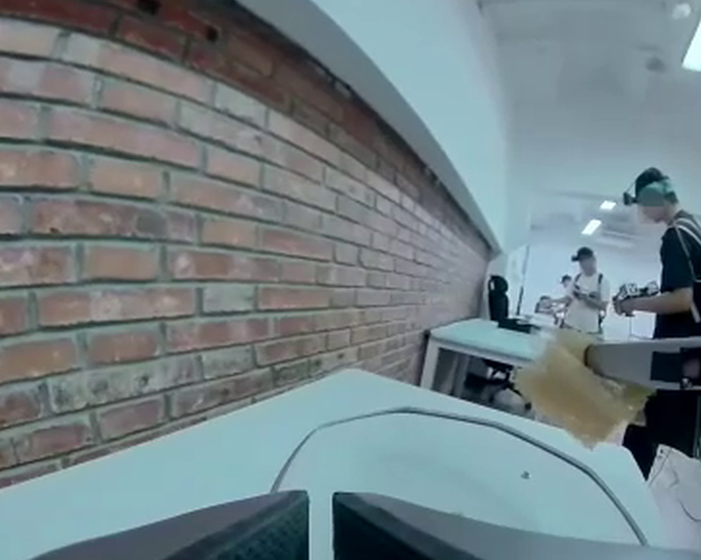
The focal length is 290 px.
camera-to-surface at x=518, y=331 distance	184.3 centimeters.
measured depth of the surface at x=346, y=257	80.4 centimeters.
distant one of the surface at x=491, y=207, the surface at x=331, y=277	The surface at x=491, y=207.
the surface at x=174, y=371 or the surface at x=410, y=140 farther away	The surface at x=410, y=140.
